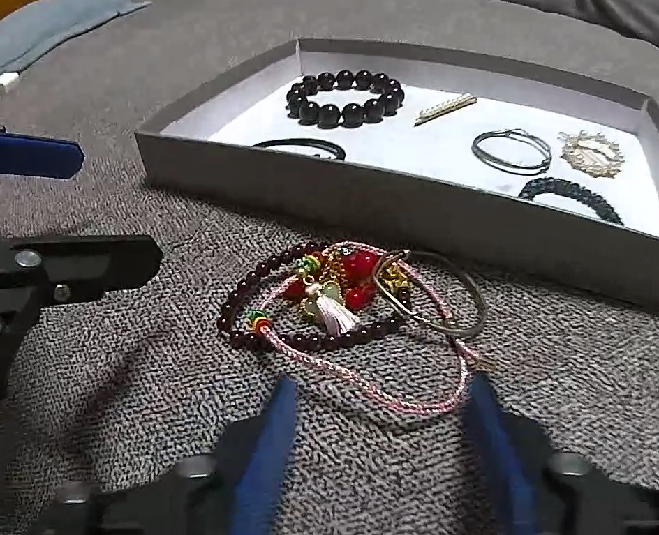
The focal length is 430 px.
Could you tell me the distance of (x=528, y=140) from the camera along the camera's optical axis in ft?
0.805

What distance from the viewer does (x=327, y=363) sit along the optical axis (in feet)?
0.450

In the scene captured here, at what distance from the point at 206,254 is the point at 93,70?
1.420 ft

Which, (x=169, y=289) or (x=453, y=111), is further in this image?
(x=453, y=111)

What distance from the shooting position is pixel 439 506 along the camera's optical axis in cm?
10.7

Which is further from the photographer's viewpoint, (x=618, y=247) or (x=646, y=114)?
(x=646, y=114)

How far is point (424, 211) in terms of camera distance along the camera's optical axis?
0.546ft

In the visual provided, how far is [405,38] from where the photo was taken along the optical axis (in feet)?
1.369

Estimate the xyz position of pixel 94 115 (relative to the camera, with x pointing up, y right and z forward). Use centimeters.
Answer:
(13.9, -21.9, 33.6)

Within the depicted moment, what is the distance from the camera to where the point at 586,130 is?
10.07 inches

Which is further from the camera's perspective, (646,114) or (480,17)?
(480,17)

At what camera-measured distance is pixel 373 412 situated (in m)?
0.127

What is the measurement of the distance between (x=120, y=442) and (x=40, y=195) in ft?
0.630

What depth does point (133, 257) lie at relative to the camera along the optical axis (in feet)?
0.410

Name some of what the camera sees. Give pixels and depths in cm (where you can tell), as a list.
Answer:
- gold clip [445,109]: 27.9 cm
- thin wire bangle [512,152]
- dark braided bracelet [569,199]
- grey tray [433,199]: 16.0 cm
- black bead bracelet [346,100]
- pearl brooch [592,155]: 22.3 cm

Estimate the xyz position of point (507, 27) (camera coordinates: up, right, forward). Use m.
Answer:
(0.320, 0.224, 0.466)

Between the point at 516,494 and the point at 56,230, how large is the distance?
245 mm

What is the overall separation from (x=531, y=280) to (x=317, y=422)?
0.104 m
